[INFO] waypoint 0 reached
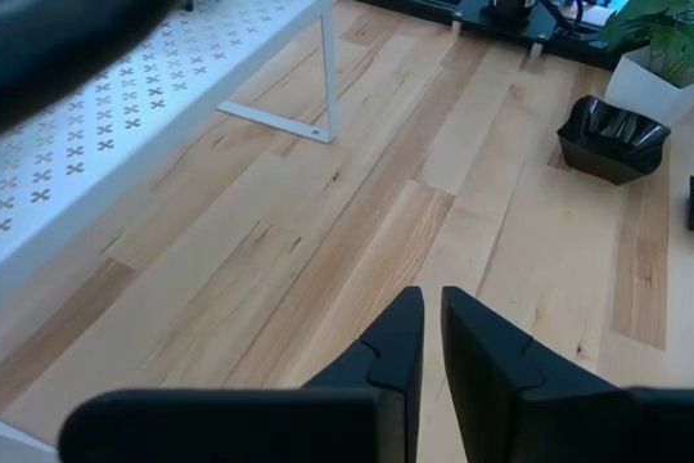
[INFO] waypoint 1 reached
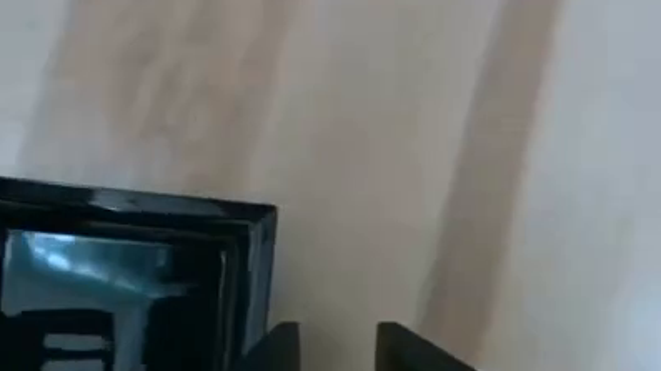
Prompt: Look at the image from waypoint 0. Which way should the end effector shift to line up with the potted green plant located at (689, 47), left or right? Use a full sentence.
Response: To line up with the potted green plant located at (689, 47), the gripper must shift right.

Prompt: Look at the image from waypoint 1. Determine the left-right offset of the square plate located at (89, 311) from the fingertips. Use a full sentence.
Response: The arm's lateral step to align the jaws with the square plate located at (89, 311) is 4.5 cm to the left.

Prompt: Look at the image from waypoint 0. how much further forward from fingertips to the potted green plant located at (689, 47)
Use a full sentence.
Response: The forward offset of the potted green plant located at (689, 47) from the gripper's fingertips along the approach axis is 29.3 cm.

